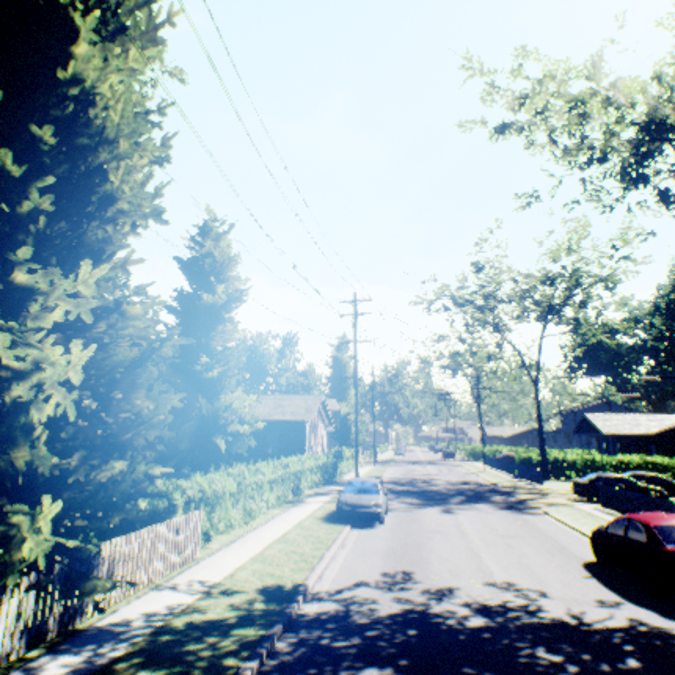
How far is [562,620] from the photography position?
11101mm

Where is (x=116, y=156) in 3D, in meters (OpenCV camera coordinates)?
(-3.84, -3.14, 8.10)

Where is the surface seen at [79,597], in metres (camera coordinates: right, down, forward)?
(-3.63, 3.59, 7.04)

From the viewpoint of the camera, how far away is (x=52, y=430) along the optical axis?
6.35 metres

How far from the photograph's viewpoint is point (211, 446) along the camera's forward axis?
113 ft

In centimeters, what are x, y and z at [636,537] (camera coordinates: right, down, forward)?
(745, 498, 1415)

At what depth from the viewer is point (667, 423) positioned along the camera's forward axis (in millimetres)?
59954

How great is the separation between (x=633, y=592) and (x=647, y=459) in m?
42.9

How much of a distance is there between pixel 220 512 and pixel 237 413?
19.5 m

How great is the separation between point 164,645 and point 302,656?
7.37ft

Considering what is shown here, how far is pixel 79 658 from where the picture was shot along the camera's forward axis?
7.79 metres

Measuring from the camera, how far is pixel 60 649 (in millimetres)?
8062

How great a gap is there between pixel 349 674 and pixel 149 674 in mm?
2939

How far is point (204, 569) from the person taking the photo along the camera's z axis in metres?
13.2

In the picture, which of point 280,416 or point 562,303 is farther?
point 562,303

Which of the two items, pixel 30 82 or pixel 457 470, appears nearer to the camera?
pixel 30 82

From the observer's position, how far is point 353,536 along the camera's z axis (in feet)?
62.6

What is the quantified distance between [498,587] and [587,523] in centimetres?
1244

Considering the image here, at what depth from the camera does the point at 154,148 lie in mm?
9123

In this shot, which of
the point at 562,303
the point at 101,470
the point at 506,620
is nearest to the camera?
the point at 101,470

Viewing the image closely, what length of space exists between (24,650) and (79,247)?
21.1ft

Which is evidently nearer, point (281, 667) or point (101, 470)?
point (101, 470)

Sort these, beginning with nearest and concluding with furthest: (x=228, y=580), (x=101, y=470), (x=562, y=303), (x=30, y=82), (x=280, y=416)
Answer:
(x=101, y=470), (x=30, y=82), (x=228, y=580), (x=280, y=416), (x=562, y=303)
